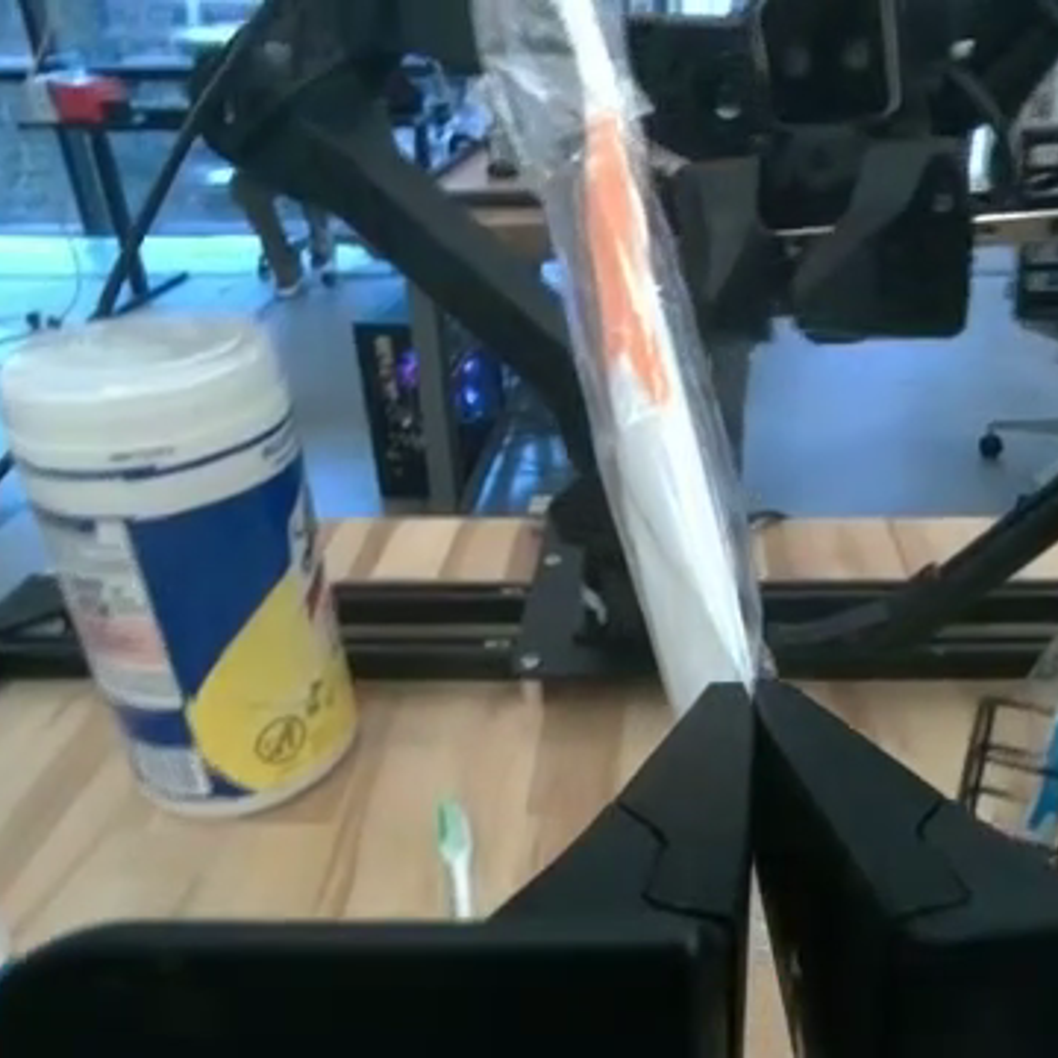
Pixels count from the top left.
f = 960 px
Prompt: In the camera view, does sliding the toothbrush located at <456, 827> toward the white-lidded canister located at <142, 398> mean moving it left or right?
Response: left

Prompt: To put the white-lidded canister located at <142, 398> at the image centre by sliding the object itself, should it move left or right?
Response: right

